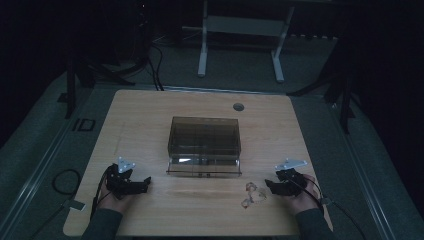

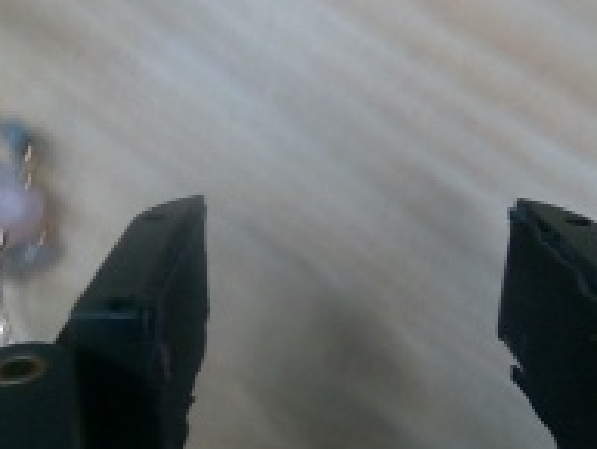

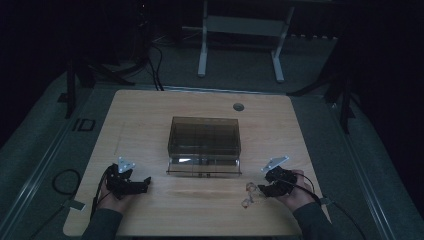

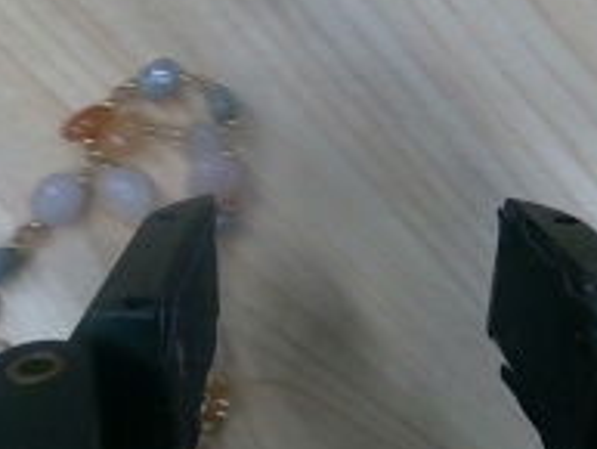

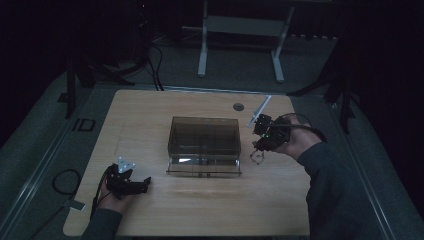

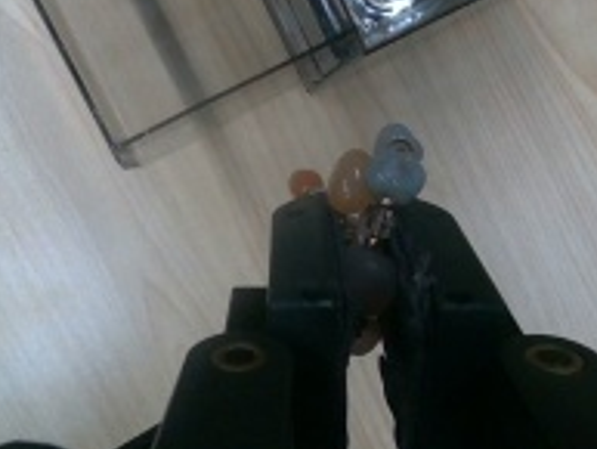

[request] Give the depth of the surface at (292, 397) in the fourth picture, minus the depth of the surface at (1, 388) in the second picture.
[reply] 6.6 cm
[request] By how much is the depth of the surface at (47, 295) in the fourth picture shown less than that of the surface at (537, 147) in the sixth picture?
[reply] 17.9 cm
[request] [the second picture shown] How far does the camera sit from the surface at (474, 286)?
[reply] 13.4 cm
